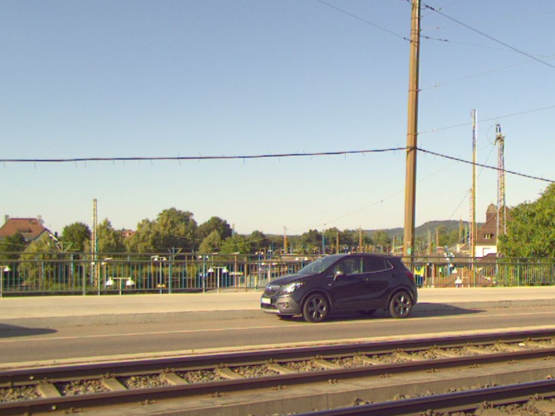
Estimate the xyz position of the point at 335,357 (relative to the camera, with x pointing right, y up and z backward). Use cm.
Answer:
(78, -189, -844)

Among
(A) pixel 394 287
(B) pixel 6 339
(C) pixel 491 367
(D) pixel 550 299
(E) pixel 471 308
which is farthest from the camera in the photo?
(D) pixel 550 299

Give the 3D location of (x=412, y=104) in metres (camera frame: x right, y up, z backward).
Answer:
(5.43, 3.96, -25.82)

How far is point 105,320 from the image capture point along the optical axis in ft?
49.1

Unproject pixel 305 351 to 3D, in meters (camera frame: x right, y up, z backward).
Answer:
(0.38, -1.82, -8.46)

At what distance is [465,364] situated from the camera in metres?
7.66

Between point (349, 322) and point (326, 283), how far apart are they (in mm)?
1628

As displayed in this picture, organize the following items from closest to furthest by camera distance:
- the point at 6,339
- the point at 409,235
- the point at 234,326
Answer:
1. the point at 6,339
2. the point at 234,326
3. the point at 409,235

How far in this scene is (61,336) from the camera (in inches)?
469

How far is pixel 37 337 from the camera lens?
11.9 metres

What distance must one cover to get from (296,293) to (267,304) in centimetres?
91

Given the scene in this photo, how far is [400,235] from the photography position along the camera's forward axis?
25.6 m

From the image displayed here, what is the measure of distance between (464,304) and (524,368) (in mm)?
13231

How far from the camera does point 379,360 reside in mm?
7267

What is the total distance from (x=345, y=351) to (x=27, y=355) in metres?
4.59

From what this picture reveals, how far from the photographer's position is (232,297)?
18245 millimetres

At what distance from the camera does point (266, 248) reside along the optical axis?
22.3 meters

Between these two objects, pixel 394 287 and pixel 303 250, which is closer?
pixel 394 287

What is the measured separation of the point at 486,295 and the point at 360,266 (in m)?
6.54

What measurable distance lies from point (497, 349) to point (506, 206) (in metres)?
33.2

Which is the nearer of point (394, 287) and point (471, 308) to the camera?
point (394, 287)

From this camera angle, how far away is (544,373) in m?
7.07

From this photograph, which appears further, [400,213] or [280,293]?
[400,213]
